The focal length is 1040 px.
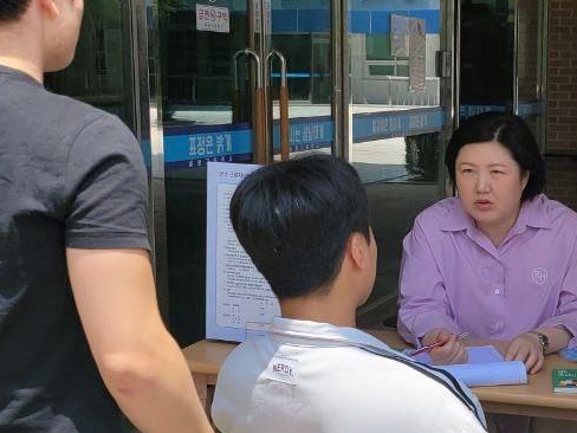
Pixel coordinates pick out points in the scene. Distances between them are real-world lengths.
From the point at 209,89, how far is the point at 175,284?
901mm

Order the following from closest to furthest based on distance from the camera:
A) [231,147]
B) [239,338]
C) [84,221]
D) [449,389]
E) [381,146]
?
[84,221], [449,389], [239,338], [231,147], [381,146]

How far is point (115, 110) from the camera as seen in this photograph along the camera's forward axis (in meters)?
4.28

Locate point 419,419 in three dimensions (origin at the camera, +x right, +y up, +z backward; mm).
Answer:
(218, -338, -1714)

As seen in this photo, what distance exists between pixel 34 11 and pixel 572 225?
2127mm

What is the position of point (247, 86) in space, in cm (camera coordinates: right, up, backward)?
(-19, 63, -509)

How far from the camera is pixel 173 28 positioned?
4.53 meters

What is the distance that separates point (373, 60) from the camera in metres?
6.63

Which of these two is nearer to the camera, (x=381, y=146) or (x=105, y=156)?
(x=105, y=156)

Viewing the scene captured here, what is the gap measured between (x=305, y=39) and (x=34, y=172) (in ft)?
14.7

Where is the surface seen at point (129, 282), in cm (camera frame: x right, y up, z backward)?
(-21, -9, -136)

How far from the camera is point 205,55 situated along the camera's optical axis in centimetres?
474

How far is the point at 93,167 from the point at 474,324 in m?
2.05

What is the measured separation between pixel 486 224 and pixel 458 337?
41 cm

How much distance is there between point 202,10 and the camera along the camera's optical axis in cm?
471

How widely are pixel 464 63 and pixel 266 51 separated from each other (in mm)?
3573

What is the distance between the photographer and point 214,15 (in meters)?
4.80

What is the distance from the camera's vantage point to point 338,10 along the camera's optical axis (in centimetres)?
606

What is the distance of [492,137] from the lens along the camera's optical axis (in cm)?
311

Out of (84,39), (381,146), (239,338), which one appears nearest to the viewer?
(239,338)

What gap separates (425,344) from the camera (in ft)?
9.40

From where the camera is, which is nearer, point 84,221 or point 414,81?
point 84,221

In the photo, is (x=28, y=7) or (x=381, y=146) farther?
(x=381, y=146)
